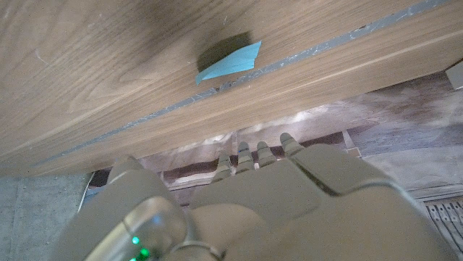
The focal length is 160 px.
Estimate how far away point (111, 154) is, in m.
0.543
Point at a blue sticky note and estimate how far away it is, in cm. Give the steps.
Location: (236, 62)
Opposite edges: (196, 76), (257, 54)
Size in the image = √((257 − 196)² + (76 − 54)²) = 65 px
True size ≈ 8.4 cm
Distance = focal length × true size ÷ size in the image = 160 × 8.4 ÷ 65 = 20.7 cm
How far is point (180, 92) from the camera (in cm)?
25.8
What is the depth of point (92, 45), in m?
0.153
